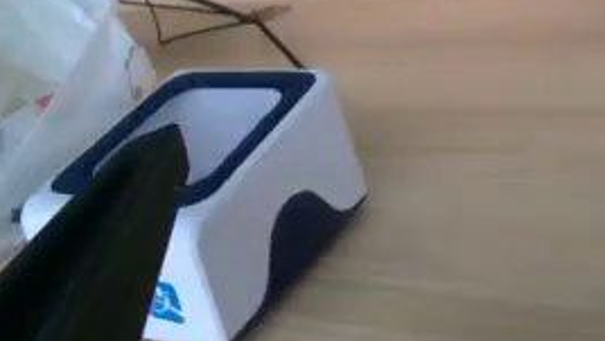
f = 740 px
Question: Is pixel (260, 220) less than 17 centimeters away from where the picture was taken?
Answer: no

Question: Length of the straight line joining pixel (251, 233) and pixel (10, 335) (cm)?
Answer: 20.9 centimeters

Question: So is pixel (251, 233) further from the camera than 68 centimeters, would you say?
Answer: no

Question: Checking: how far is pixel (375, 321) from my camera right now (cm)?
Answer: 29.5 centimeters

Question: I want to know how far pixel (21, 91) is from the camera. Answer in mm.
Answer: 517 millimeters

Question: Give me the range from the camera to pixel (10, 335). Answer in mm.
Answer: 89 millimeters

